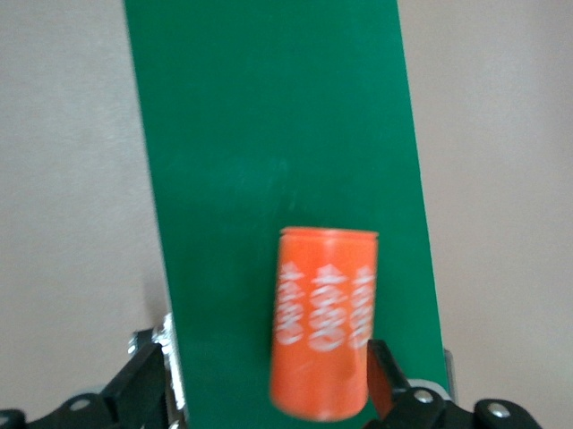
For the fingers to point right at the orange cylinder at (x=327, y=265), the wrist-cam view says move up.
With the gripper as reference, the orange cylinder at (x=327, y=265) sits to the right.
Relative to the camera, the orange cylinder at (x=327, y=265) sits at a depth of 14.6cm.
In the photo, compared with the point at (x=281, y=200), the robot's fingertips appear lower.
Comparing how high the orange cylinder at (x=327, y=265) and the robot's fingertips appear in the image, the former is higher.
